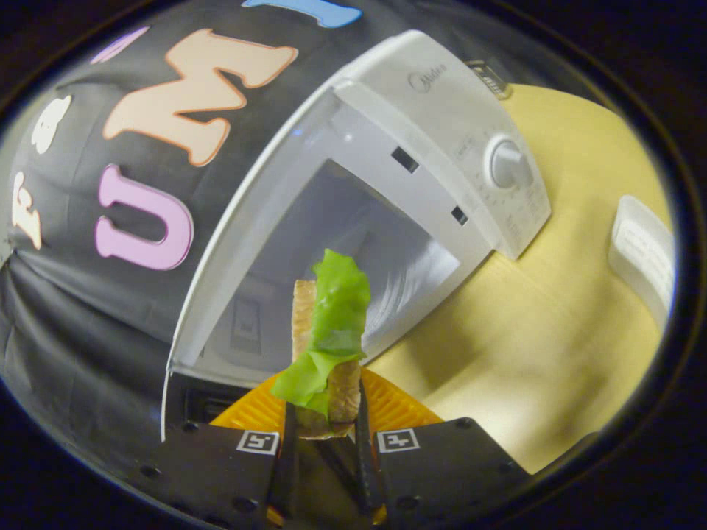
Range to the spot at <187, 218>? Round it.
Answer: Approximately 43cm.
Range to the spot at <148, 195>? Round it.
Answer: Approximately 36cm.
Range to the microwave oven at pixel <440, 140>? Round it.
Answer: Approximately 11cm.
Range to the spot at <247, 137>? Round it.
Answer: Approximately 39cm.
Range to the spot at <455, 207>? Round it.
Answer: Approximately 18cm.
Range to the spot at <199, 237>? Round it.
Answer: Approximately 46cm.
